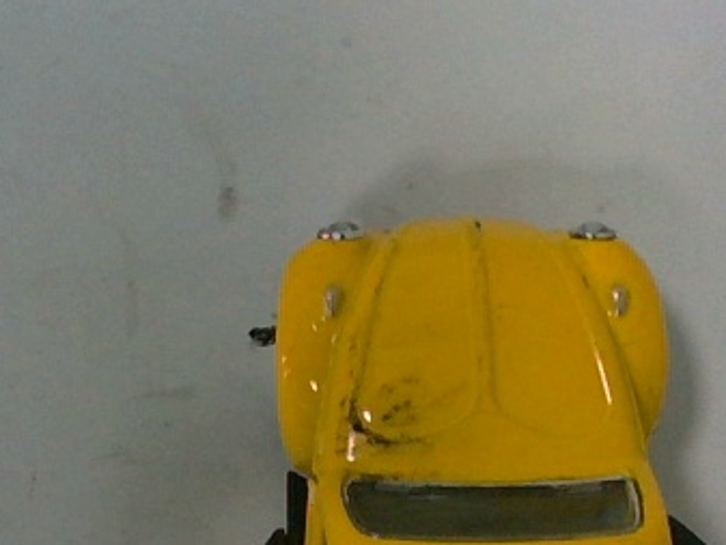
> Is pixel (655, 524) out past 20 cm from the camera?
No.
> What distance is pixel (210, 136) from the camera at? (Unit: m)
The camera is separated from pixel (210, 136) by 0.129 m.
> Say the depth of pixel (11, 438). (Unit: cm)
Looking through the camera, pixel (11, 438) is about 11.2 cm away.
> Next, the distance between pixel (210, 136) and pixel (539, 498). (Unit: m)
Pixel (539, 498) lies at a distance from pixel (210, 136) of about 0.073 m.
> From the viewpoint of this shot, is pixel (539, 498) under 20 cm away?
Yes.
